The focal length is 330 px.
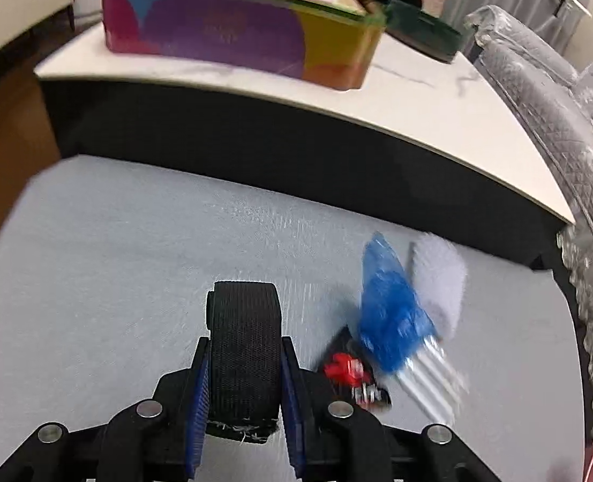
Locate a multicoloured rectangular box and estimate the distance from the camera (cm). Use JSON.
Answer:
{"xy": [241, 35], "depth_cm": 23.2}

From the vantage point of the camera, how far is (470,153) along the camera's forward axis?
0.268 m

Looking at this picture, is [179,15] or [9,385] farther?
[179,15]

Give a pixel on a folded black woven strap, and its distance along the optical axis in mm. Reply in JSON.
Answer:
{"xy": [245, 344], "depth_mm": 109}

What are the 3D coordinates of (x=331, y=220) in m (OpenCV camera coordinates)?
(0.032, -0.019, 0.301)

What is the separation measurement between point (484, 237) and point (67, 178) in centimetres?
44.3

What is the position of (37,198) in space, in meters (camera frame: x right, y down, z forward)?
(-0.236, -0.045, 0.234)

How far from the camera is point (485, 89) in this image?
44.4 centimetres

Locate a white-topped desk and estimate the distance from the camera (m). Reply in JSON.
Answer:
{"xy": [434, 118], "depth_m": 0.286}

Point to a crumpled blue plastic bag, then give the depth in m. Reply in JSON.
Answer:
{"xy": [388, 311], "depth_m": 0.206}

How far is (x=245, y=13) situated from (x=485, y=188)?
26.4 cm

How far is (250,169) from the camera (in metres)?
0.302

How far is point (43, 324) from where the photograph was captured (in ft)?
0.592

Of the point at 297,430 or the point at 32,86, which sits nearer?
the point at 297,430

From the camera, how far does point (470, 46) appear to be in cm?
132.3

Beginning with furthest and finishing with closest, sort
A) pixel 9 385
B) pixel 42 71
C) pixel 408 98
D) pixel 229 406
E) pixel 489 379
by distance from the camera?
pixel 408 98, pixel 489 379, pixel 42 71, pixel 9 385, pixel 229 406

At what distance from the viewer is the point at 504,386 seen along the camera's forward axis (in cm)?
25.4

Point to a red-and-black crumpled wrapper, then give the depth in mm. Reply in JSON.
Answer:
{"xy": [353, 379], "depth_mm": 202}

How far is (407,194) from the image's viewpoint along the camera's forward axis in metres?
0.306

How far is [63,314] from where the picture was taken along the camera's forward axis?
0.622ft

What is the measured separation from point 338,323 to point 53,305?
0.218m

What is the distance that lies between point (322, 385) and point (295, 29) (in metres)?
0.251
